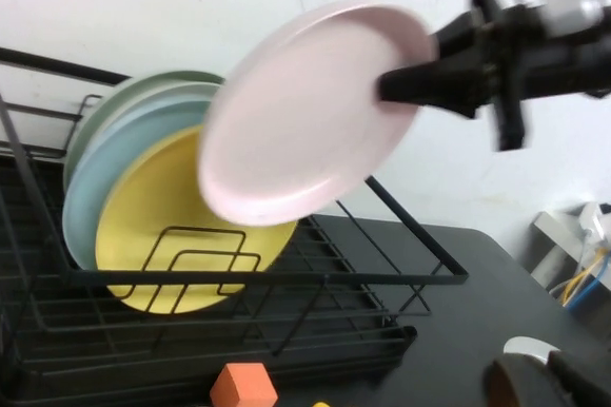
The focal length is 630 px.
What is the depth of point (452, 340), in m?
0.858
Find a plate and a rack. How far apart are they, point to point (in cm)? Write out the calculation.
Plate: pixel (299, 129), depth ≈ 47.6 cm
Rack: pixel (60, 346), depth ≈ 51.0 cm
Gap in the image plane ≈ 25.4 cm
Depth gap = 51.0 - 47.6 = 3.4 cm
Total distance = √(gap in the image plane² + depth gap²) = √(25.4² + 3.4²) = 25.6 cm
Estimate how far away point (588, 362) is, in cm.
99.5
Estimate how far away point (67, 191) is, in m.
0.475
